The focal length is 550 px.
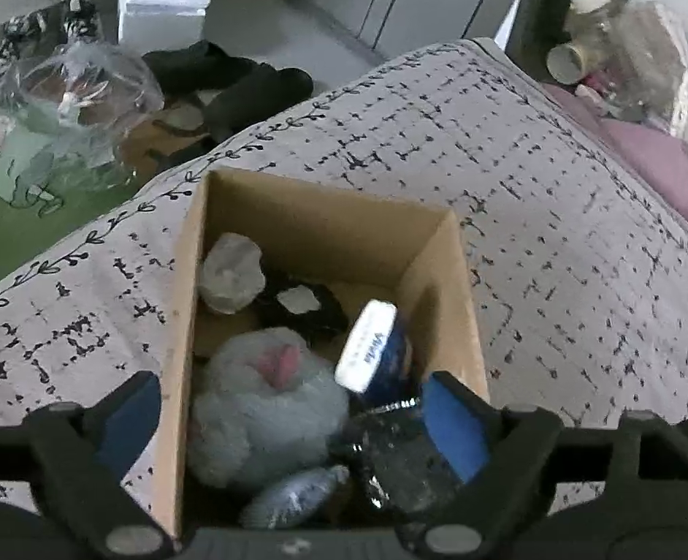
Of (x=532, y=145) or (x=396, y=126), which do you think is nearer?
(x=396, y=126)

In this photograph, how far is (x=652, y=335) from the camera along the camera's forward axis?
46.7 centimetres

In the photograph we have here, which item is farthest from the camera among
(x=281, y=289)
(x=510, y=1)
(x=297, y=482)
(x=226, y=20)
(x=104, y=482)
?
(x=226, y=20)

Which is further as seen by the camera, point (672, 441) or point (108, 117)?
point (108, 117)

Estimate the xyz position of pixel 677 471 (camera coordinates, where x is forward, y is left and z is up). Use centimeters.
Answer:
(7.9, -5.9, -3.4)

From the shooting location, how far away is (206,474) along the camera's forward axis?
0.240 metres

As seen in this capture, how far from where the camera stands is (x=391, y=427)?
277 mm

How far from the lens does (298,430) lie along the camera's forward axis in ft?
0.841

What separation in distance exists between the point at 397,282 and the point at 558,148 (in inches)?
11.69

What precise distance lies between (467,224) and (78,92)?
80.7cm

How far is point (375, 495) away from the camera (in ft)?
0.825

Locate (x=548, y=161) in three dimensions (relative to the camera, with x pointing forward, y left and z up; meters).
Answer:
(0.539, -0.218, 0.122)

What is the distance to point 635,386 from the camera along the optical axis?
425mm

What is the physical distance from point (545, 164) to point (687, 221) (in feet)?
0.843

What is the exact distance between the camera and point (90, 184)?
2.903 feet

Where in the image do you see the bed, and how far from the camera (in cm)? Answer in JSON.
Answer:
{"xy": [593, 232], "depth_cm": 50.6}

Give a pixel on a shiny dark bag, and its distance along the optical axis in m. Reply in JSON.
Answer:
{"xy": [403, 466], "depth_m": 0.258}

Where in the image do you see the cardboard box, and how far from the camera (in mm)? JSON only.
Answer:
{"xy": [326, 221], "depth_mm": 331}

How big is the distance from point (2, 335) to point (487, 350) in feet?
1.112

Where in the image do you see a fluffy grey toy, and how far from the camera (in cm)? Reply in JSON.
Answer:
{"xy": [264, 407], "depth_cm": 25.4}

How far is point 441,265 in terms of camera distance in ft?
1.090
